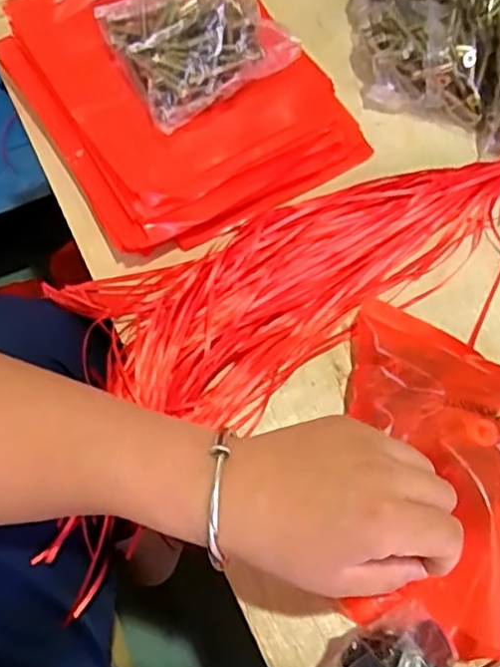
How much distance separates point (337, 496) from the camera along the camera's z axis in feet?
0.87

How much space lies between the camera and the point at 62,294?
17.79 inches

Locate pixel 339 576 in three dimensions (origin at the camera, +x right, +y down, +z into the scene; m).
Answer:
(0.041, 0.110, 0.272)

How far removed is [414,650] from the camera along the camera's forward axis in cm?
29.1

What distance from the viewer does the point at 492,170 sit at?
461 mm

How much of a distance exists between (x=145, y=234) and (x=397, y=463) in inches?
9.81

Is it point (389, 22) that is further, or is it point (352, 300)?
point (389, 22)

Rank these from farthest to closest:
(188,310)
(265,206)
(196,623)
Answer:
(196,623) > (265,206) > (188,310)

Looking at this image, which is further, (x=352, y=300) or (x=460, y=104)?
(x=460, y=104)

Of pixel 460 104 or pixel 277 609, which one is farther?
pixel 460 104

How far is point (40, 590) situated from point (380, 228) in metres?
0.33

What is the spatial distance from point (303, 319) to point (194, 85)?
0.583 ft

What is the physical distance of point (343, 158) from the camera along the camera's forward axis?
0.48 metres

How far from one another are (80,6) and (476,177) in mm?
331

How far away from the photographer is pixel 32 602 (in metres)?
0.39

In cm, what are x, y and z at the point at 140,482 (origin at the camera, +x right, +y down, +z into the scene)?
(-5.1, 7.0, 28.8)

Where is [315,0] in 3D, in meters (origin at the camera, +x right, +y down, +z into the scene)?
(0.055, -0.268, 0.553)

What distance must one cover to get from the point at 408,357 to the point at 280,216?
14.1cm

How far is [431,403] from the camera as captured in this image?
0.35 m

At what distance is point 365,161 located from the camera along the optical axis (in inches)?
19.22

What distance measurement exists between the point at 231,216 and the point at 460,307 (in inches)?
6.81

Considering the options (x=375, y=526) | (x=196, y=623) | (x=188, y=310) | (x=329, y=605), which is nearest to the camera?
(x=375, y=526)

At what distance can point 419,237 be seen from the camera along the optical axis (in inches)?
17.69
